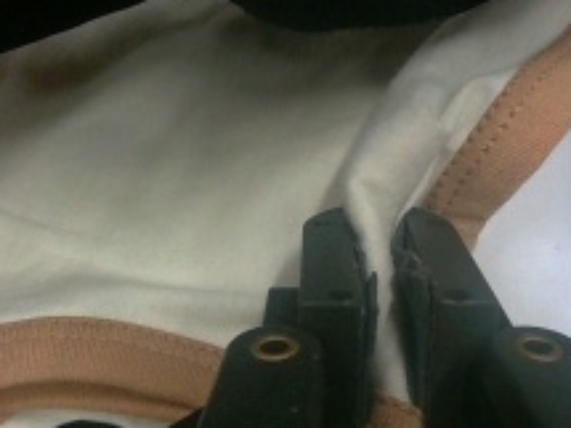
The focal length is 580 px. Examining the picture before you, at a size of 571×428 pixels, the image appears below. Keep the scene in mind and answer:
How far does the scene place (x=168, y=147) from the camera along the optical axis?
120 millimetres

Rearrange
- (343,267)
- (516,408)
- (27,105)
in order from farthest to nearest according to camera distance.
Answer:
(27,105) → (343,267) → (516,408)

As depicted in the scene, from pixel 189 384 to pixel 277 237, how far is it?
2.9cm

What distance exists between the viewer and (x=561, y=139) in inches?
4.06

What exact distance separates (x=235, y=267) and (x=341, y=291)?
2.7cm

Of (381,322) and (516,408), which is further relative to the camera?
(381,322)

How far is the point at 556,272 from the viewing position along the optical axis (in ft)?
0.333

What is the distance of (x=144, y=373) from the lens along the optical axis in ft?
0.296

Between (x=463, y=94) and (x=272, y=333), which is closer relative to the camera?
(x=272, y=333)

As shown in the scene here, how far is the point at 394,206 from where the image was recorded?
101 mm

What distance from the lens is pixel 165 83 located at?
0.132m

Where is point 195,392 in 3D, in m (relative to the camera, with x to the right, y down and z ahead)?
(-0.014, 0.027, 0.088)

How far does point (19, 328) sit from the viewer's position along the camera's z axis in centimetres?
9.5

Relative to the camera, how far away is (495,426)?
0.214 ft

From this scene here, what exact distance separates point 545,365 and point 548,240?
43 mm

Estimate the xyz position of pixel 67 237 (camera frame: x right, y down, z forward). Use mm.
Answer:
(-40, 5, 109)

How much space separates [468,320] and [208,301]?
44 millimetres

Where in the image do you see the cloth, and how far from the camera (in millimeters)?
[86,187], 117 millimeters
